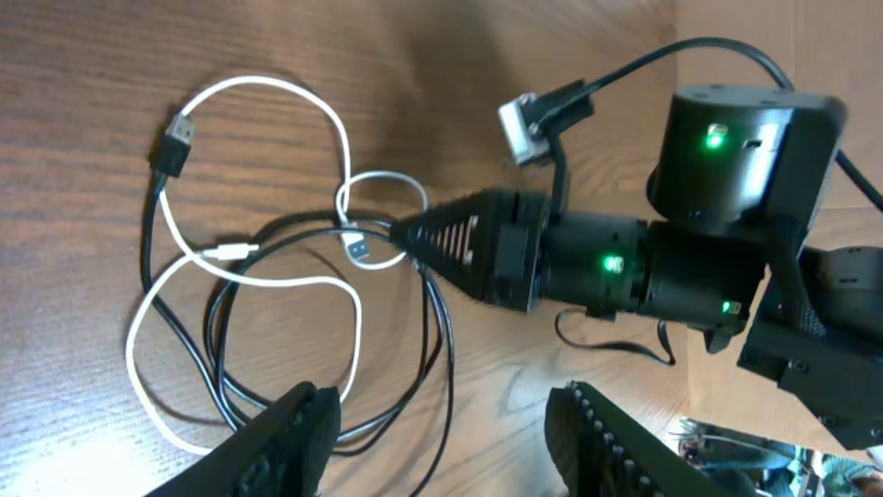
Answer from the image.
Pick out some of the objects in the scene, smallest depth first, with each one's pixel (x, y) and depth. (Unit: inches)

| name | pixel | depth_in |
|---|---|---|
| black cable | [157, 181] | 9.7 |
| white cable | [149, 409] | 9.7 |
| black cable | [218, 307] | 10.8 |
| black cable | [273, 227] | 11.7 |
| white cable | [301, 91] | 12.1 |

